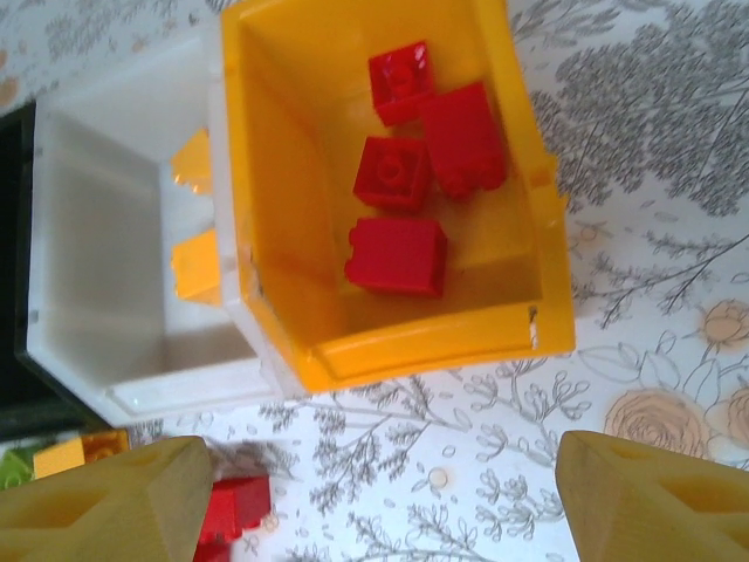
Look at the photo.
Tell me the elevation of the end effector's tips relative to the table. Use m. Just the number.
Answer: 0.137
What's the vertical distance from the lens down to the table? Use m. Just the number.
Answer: 0.230
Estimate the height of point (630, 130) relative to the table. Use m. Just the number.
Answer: 0.000
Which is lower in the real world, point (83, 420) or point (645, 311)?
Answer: point (645, 311)
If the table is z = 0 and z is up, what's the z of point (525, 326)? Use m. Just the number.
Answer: 0.041
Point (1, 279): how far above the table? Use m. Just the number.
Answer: 0.022
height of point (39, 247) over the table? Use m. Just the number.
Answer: 0.078
